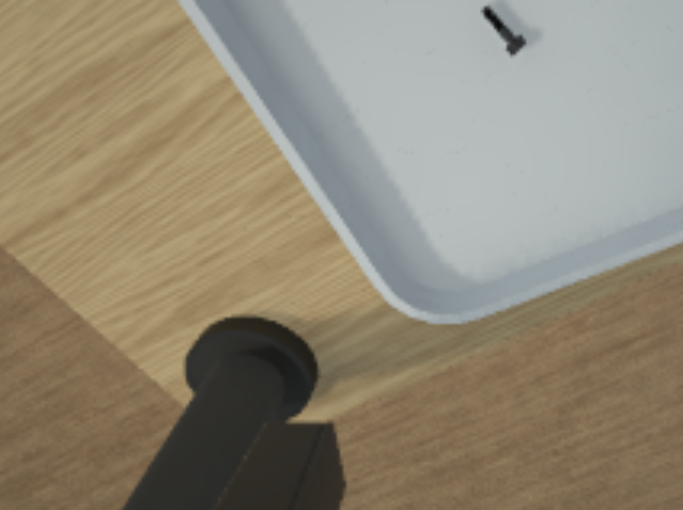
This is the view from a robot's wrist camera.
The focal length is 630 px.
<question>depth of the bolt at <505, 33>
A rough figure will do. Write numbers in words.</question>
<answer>Thirty-three centimetres.</answer>
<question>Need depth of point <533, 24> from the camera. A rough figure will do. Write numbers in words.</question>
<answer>Thirty-three centimetres.</answer>
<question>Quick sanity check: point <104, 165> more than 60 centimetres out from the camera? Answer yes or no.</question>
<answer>No.</answer>
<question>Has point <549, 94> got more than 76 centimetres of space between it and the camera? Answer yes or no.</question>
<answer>No.</answer>
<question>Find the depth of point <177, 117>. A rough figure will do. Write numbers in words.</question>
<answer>Forty-two centimetres.</answer>
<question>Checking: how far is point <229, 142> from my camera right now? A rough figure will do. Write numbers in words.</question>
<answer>Forty-two centimetres.</answer>
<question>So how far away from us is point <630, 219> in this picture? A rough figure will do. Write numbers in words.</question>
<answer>Thirty-seven centimetres.</answer>
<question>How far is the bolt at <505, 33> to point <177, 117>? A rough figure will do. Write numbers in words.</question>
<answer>Twenty centimetres.</answer>
